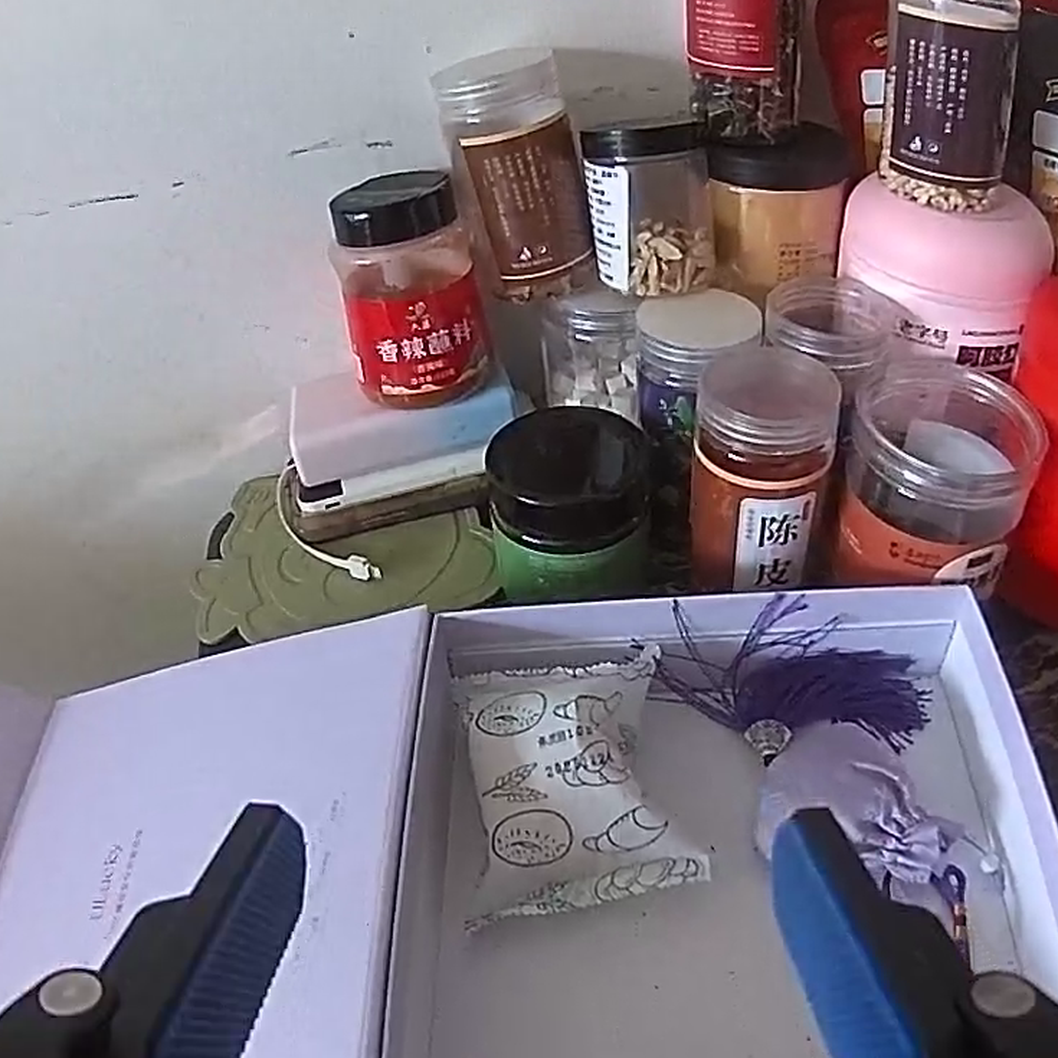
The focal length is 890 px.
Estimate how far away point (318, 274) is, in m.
0.446
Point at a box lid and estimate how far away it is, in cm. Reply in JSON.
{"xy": [45, 819], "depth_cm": 35.4}
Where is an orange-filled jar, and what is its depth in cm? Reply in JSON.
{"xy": [765, 403], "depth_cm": 33.9}
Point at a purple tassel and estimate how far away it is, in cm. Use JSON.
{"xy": [780, 677], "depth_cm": 36.7}
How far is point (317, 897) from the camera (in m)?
0.273
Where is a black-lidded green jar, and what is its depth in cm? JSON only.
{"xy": [564, 469], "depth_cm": 38.2}
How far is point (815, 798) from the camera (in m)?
0.305
